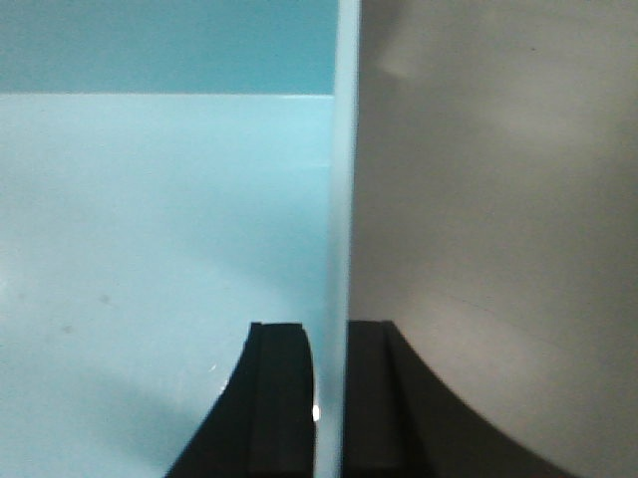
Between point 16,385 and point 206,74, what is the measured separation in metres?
0.154

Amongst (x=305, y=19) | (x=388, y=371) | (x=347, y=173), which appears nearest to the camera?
(x=388, y=371)

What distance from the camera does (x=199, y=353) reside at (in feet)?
0.692

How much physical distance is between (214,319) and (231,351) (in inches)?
0.61

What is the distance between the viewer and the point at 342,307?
0.116 m

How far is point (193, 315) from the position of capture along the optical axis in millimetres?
213

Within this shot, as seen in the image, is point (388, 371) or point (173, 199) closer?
point (388, 371)

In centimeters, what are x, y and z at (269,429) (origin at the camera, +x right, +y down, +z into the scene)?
(-0.8, 3.3, 7.7)

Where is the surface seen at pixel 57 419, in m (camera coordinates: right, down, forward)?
(-0.108, 0.082, 0.205)

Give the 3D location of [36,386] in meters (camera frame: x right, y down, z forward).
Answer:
(-0.119, 0.069, 0.208)

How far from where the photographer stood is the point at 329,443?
0.092 metres

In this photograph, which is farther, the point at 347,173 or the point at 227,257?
the point at 227,257

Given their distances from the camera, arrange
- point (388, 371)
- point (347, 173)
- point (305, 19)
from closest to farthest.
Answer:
1. point (388, 371)
2. point (347, 173)
3. point (305, 19)

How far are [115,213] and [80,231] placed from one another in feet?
0.052

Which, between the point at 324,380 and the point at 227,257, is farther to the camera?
the point at 227,257

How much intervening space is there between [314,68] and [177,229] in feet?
0.298

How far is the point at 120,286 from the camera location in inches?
8.32

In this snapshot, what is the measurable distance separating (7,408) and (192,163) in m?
0.128

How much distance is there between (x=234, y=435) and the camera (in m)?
0.075

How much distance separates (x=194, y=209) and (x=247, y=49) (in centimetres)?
7.1

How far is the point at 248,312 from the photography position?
0.213 meters

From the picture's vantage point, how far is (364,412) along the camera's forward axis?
8.4 cm

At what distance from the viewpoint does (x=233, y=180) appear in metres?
0.216
